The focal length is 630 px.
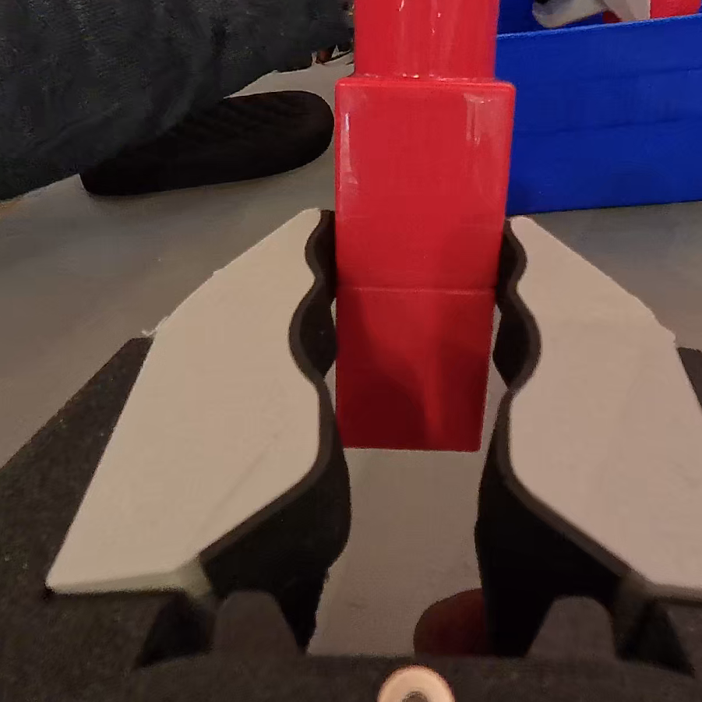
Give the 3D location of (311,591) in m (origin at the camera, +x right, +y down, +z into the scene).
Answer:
(-0.010, 0.072, 0.206)

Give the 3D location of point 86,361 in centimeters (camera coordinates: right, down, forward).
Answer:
(-12.4, 0.2, 31.8)

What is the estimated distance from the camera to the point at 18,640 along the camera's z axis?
0.064 m

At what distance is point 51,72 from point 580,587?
37.7 cm

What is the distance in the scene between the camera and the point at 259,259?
11.0 centimetres

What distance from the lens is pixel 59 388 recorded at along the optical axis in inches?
12.10

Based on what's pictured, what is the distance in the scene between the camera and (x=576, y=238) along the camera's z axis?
0.315 metres

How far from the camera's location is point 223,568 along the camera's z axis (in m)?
0.068

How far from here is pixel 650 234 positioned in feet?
0.996

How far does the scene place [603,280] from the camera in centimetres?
10.1

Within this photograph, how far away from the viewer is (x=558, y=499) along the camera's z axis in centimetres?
7.0

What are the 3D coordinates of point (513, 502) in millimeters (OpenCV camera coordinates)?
(19, 16, 71)

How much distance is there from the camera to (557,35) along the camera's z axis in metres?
0.254
